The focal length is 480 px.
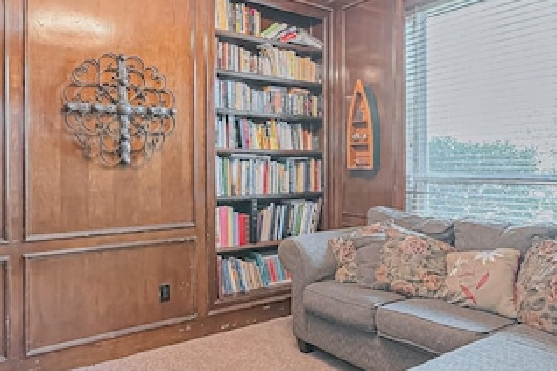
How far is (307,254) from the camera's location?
9.52 feet

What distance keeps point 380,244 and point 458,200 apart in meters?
0.68

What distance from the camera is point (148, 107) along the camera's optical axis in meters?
2.88

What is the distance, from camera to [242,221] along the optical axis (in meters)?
3.47

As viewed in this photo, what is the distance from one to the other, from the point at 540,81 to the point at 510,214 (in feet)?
2.56

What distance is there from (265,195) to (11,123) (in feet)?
5.80

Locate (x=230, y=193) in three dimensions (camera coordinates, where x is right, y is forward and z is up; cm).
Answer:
(-35, 338, -5)

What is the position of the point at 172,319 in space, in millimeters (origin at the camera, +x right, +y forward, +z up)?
(-687, 3077, -853)

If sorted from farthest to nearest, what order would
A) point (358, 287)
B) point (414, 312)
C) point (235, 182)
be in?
1. point (235, 182)
2. point (358, 287)
3. point (414, 312)

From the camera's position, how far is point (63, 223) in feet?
8.65

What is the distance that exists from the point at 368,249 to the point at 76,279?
1.69 m

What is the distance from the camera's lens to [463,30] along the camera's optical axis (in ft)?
10.1

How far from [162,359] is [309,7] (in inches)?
109

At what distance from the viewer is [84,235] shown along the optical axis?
271 cm

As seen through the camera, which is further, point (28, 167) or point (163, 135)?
point (163, 135)

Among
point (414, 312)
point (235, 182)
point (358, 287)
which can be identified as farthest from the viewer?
point (235, 182)

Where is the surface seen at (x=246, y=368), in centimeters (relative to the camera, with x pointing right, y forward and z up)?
(-19, 269, -101)

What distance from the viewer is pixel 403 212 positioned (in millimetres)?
3245

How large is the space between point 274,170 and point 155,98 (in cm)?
108

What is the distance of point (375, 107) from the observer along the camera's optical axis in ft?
11.8

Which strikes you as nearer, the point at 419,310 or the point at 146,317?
the point at 419,310

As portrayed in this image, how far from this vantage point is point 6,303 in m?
2.45
